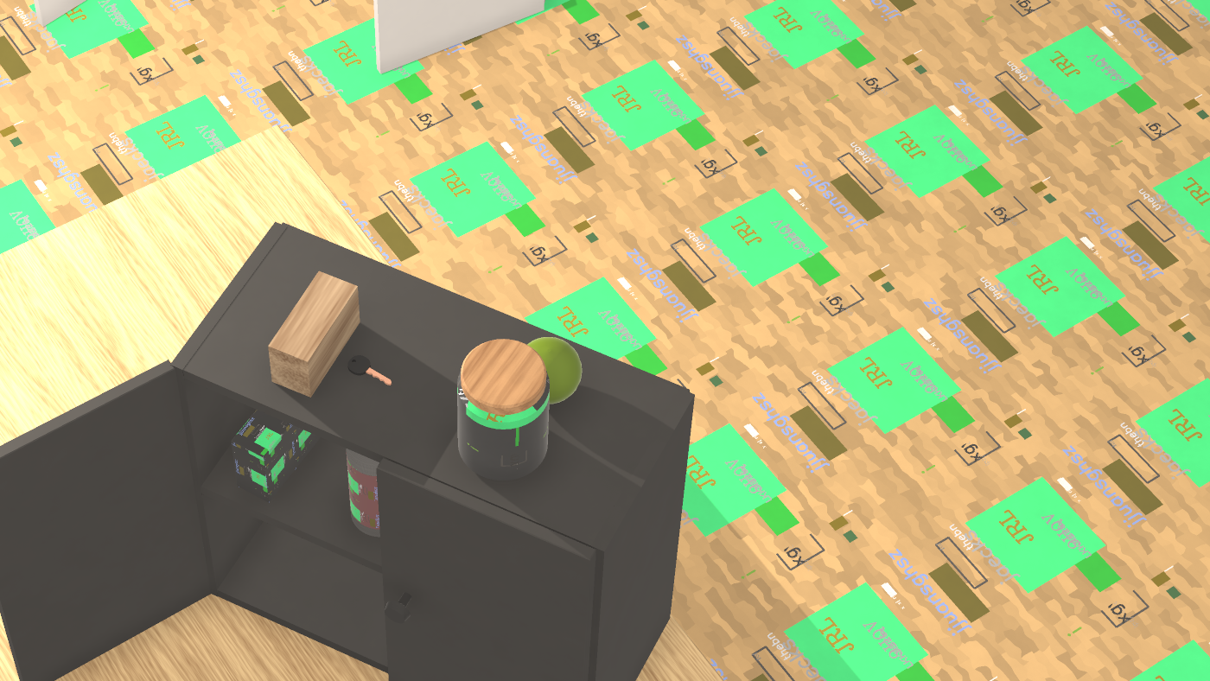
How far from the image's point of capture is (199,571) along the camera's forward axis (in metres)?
2.919

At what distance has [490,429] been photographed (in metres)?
2.481

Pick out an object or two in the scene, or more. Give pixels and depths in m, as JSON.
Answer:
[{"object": "block", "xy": [314, 334], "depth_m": 2.578}]

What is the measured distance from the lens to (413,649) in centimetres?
281.2

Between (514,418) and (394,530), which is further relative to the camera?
(394,530)

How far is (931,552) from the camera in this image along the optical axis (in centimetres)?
381.1

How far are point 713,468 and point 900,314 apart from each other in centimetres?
42.2

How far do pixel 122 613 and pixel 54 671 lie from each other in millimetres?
99

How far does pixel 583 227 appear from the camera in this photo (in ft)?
13.624

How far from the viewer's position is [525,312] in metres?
4.047

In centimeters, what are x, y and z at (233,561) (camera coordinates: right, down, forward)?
(-42.2, 25.1, 297.3)

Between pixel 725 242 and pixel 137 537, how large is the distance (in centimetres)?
156.1

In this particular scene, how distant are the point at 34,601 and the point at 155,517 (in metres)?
0.153

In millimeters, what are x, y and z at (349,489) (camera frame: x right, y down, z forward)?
(-266, 156, 2727)

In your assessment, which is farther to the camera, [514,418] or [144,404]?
[144,404]

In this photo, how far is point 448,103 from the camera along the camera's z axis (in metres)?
4.300

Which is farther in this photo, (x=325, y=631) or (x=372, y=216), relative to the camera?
(x=372, y=216)

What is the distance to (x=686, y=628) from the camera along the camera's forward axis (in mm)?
3719
